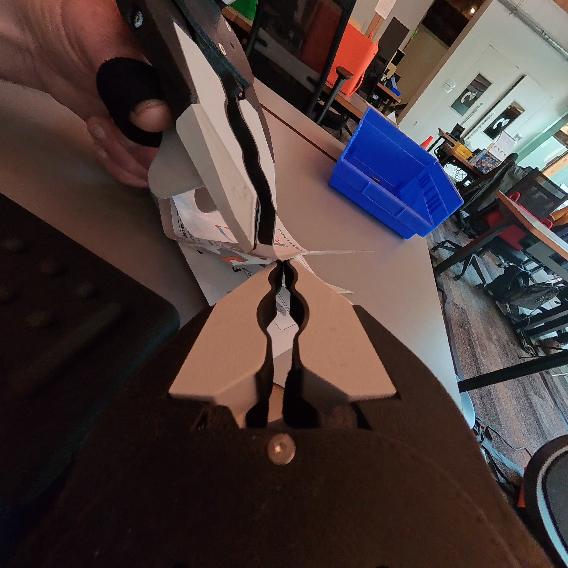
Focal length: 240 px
20 cm: is the spot at (x=27, y=454) farther than that from the camera? Write 1 for yes and 0 for no.
=> 0
What's the z-distance of the spot at (x=499, y=316) from the camera, in cm? No need to be exact. Tell me briefly.
=> 244 cm or so.
What is the depth value of the spot at (x=556, y=292), in cm? No need to be exact. Answer in a sentence.
=> It's 235 cm away.
Estimate depth: the spot at (x=548, y=195). Measure in cm. No need to be exact. Tell me briefly.
=> Depth: 219 cm.
I'd like the distance from the camera to the spot at (x=555, y=409). Measure in cm. No need to be exact. Answer in a sentence.
=> It's about 184 cm away.
Depth estimate for the spot at (x=62, y=173), please. Measure in cm. No need to be exact. Tell me briefly.
=> Estimated at 19 cm.
Camera-to-spot at (x=539, y=245) range, in cm? No need to be exact. Tell me briefly.
=> Roughly 163 cm from the viewpoint.
